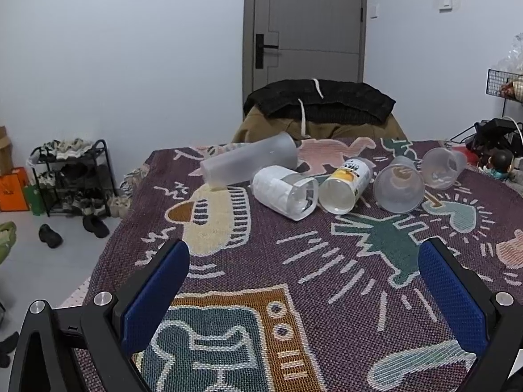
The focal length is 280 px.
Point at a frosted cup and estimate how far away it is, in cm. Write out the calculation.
Location: (236, 165)
Edge pixels: (203, 174), (296, 148)
Apparent size = √((296 - 203)² + (174 - 148)²) = 97 px
Physical size ≈ 19.1 cm
Distance from the camera = focal length × physical size / apparent size = 280 × 19.1 / 97 = 55.1 cm
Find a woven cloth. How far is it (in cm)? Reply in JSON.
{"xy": [313, 321], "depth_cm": 24.4}
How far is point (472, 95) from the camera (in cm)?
103.9
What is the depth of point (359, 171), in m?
0.468
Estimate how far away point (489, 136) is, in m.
0.669
